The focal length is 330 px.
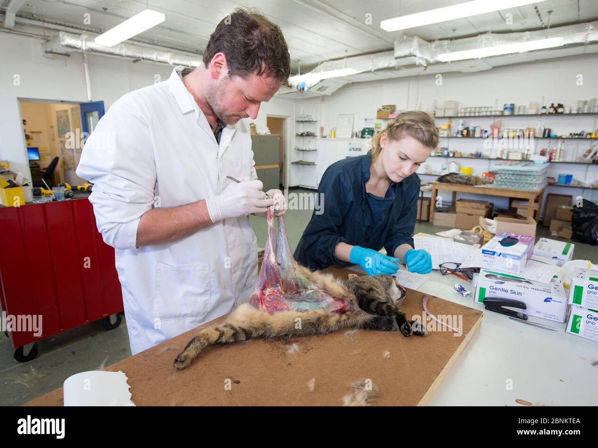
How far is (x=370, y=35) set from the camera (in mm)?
5852

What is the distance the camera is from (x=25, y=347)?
2.45 m

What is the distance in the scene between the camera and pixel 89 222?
266cm

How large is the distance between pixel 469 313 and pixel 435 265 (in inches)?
25.7

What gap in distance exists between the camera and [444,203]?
7460 mm

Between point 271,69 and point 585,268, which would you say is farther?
point 585,268

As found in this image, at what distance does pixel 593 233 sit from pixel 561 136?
1.86 m

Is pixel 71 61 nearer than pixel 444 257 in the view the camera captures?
No

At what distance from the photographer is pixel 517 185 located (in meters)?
5.44

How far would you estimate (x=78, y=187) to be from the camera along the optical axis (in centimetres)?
336

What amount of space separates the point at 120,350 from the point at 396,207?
240cm

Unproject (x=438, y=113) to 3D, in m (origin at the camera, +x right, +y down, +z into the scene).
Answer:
(3.01, -2.38, 7.03)

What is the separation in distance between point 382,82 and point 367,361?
336 inches

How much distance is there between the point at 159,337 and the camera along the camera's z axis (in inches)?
46.7

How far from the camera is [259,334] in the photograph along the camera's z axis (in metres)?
1.00

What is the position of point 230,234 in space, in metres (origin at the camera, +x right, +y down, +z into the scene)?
(-0.28, 0.04, 1.32)

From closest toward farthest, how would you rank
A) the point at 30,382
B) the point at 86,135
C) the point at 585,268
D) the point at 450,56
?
the point at 585,268 < the point at 30,382 < the point at 450,56 < the point at 86,135

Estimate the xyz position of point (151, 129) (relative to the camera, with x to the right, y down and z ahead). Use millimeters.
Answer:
(-495, -318, 1098)

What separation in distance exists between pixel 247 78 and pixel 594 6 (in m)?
5.94

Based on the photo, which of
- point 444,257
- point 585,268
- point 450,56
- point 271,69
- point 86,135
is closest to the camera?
point 271,69

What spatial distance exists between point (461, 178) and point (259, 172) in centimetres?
451
